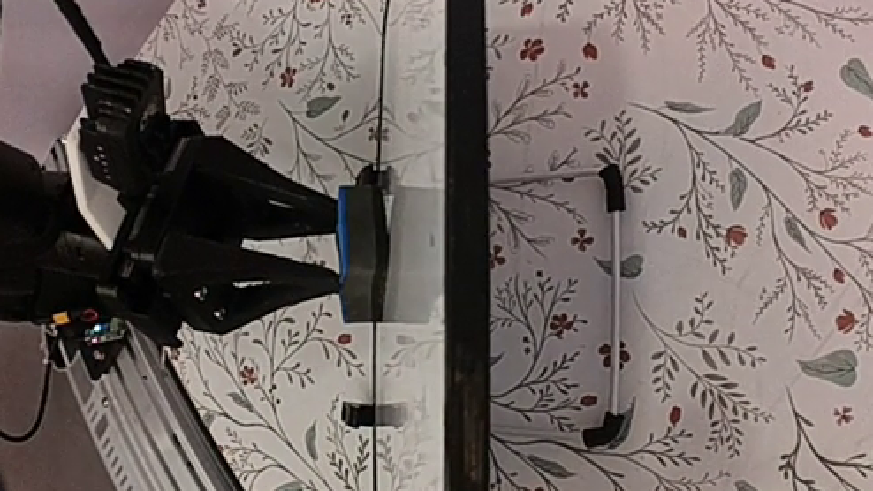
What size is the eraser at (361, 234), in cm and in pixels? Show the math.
Physical size ~ 6.2 cm
Opposite edges: (359, 186), (366, 322)
Size in the image = sqrt((366 - 359)**2 + (322 - 186)**2) = 136 px
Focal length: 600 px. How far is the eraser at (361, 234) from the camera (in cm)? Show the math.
Distance = focal length * physical size / size in the image = 600 * 6.2 / 136 = 27.4 cm
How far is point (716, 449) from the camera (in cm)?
28.3
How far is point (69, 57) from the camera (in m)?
0.595
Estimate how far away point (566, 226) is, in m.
0.346
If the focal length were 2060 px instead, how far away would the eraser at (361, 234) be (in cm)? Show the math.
Distance = focal length * physical size / size in the image = 2060 * 6.2 / 136 = 93.9 cm
